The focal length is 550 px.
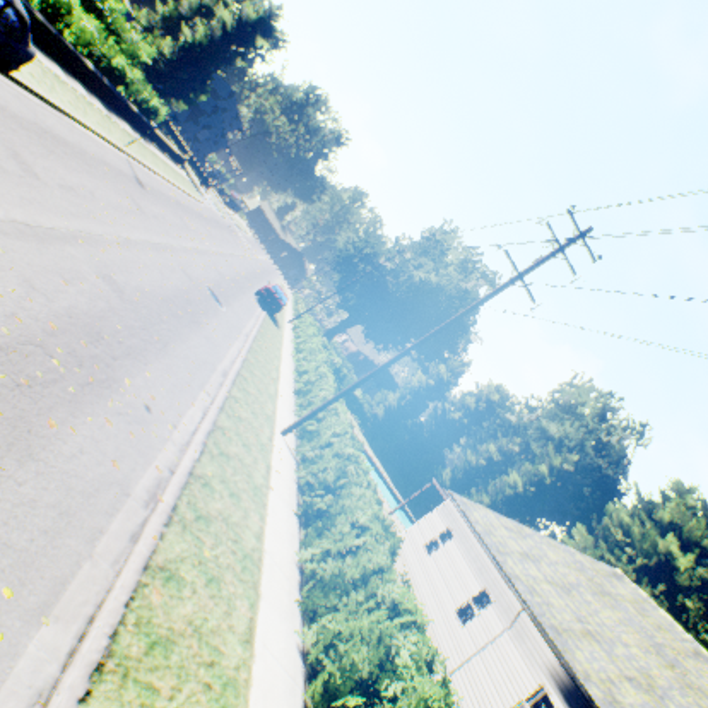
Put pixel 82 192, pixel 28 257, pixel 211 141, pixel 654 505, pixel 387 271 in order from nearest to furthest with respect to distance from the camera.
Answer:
pixel 28 257, pixel 82 192, pixel 654 505, pixel 387 271, pixel 211 141

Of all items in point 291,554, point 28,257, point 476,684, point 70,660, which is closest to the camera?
point 70,660

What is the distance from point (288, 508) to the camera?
12.8 m

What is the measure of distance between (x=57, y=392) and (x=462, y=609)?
2107 cm

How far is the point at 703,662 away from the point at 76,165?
81.1 ft

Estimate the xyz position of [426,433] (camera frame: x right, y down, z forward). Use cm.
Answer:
(736, 759, 5340)

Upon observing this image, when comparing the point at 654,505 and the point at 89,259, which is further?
the point at 654,505

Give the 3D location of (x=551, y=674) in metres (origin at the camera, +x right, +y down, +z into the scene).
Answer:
(6.00, 9.55, 16.46)

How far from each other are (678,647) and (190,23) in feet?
257

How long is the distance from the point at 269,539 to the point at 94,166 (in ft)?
39.5

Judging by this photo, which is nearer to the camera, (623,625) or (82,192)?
(82,192)

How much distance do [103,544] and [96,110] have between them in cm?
2105

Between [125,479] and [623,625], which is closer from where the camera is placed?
[125,479]

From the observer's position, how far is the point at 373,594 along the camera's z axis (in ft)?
30.8

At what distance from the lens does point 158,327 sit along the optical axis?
12.5 m

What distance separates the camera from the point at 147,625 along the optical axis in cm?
581

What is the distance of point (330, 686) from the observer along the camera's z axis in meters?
7.72

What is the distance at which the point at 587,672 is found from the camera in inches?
624

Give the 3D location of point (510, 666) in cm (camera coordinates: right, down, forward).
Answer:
(509, 988, 1767)

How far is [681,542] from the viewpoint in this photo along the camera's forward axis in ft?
152

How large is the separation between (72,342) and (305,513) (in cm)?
676

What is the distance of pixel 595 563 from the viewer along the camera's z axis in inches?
958

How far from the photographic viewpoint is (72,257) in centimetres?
1034
